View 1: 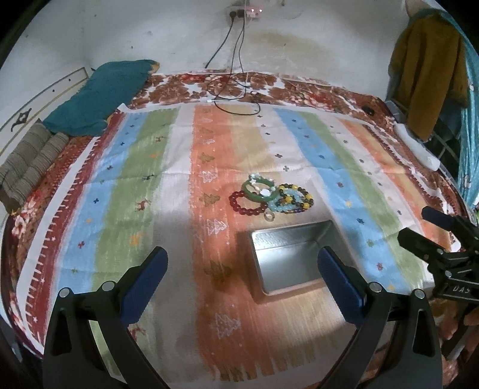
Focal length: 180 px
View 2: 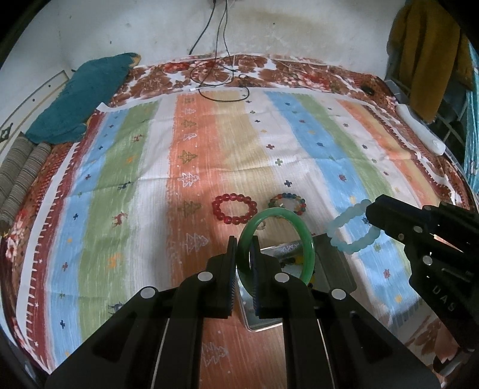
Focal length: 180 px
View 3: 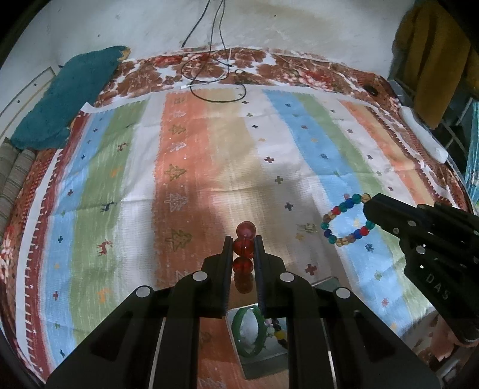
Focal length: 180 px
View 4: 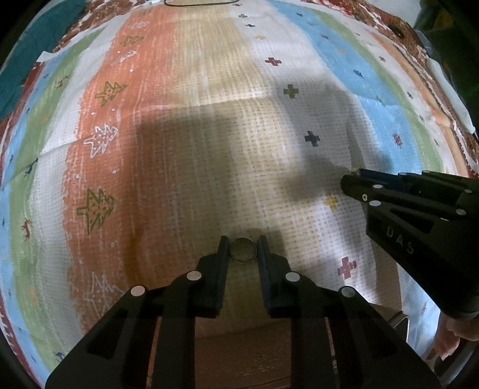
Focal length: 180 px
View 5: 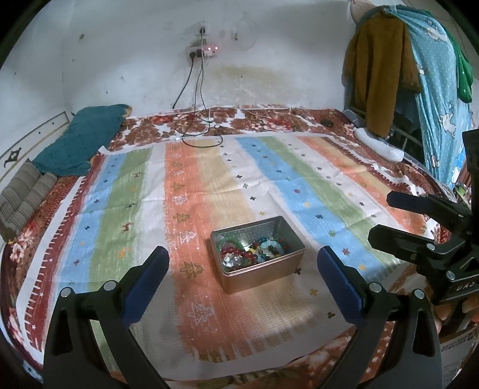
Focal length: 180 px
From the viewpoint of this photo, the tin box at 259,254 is fourteen inches away.
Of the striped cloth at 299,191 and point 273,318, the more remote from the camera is the striped cloth at 299,191.
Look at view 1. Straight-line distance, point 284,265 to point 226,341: six inches.
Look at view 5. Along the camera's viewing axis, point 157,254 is four inches out.
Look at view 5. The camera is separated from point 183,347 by seven inches.
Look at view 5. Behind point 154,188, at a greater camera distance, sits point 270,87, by twenty-three inches.
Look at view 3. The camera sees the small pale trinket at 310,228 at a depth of twelve inches.
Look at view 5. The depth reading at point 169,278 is eleven inches.
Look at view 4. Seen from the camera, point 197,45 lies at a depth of seven inches.
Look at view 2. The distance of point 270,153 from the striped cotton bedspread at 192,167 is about seven inches.
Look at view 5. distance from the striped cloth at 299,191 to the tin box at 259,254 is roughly ten inches
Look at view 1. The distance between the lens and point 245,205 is fourteen inches.
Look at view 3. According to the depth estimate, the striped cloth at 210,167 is fourteen inches from the camera.
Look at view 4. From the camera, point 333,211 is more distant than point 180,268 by one inch.
